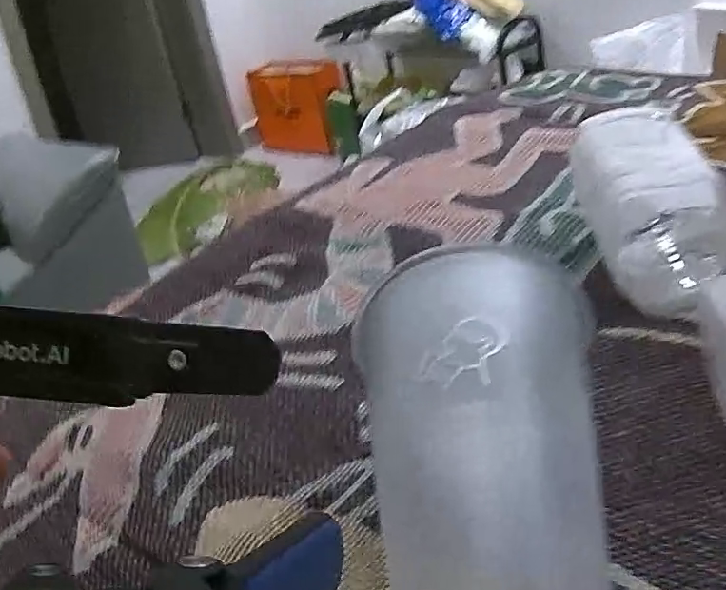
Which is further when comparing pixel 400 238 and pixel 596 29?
pixel 596 29

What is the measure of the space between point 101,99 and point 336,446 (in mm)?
3262

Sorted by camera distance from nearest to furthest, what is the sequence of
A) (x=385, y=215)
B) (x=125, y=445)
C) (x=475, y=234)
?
(x=125, y=445), (x=475, y=234), (x=385, y=215)

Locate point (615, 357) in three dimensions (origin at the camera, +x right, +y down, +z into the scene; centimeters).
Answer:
(10.6, 2.6, 28.6)

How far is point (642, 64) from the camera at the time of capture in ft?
5.108

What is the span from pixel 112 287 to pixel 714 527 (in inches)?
63.80

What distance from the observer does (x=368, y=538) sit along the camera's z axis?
0.241m

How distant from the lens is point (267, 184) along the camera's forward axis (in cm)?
252.3

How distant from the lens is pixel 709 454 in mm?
229

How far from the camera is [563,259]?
351 millimetres

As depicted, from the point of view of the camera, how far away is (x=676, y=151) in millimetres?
296

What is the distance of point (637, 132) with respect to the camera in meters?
0.316

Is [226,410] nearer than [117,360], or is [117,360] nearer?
[117,360]

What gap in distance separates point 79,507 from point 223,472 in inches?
2.91

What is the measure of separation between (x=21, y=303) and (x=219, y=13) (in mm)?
1651

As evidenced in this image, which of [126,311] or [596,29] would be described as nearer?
[126,311]

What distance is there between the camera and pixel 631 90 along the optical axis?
552 millimetres

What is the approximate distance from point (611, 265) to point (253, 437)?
0.176 m

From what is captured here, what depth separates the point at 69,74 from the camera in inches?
124.16

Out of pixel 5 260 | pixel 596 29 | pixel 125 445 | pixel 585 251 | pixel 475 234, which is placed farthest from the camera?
pixel 596 29

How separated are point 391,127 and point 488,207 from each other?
3.732 ft

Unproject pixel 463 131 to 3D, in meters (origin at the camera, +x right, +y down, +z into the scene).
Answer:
(0.075, -0.127, 0.539)

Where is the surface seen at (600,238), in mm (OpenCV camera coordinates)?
(109, -27, 316)
